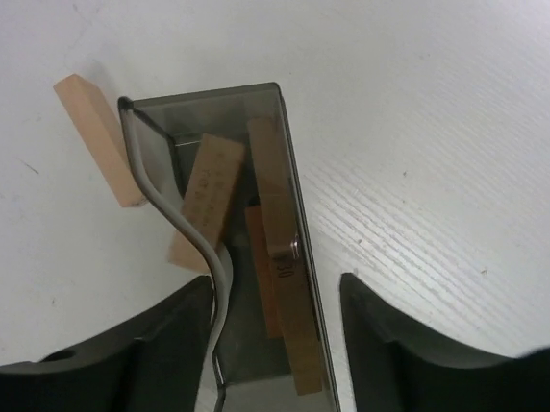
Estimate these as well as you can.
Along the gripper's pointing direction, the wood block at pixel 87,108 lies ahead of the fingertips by 4in.
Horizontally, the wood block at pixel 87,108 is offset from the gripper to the left.
